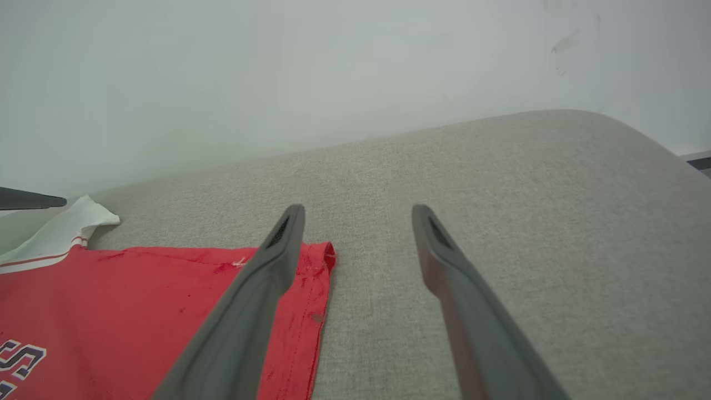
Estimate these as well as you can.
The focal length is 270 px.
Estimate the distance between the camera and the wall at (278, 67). Approx. 18.3 inches
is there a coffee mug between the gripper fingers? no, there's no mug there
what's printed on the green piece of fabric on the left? the fabric is red, not green
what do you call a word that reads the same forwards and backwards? a palindrome
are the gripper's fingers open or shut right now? the gripper is open, with a gap between its two fingers.
